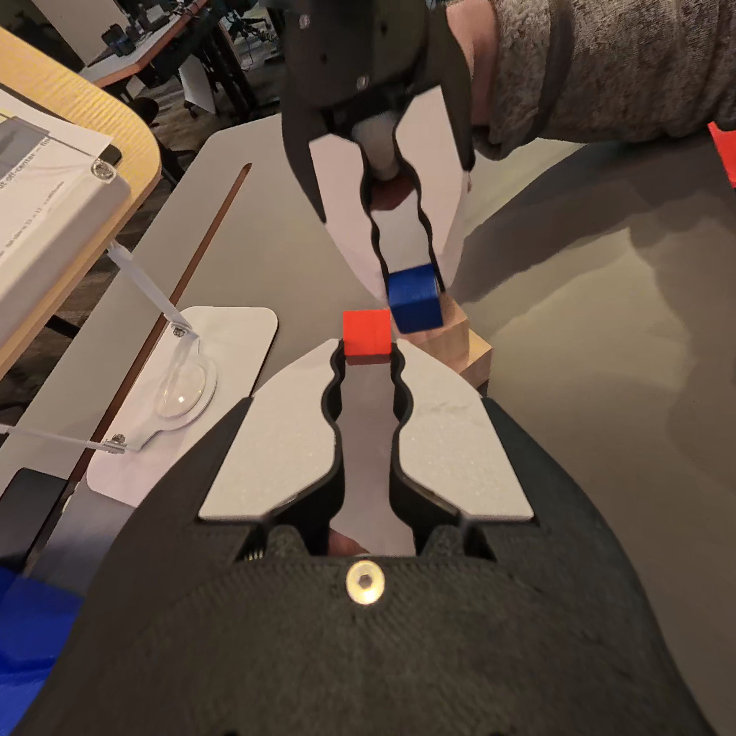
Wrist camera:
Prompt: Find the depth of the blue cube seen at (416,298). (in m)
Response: 0.157 m.

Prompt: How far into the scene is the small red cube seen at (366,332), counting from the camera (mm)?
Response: 130 mm.

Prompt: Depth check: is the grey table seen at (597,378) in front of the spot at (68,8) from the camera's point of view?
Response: Yes.

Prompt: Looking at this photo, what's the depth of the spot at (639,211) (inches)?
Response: 10.7 in.

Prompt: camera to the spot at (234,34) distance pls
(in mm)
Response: 3679 mm.

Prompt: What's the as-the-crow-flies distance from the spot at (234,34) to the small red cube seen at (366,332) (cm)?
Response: 554.7 cm.

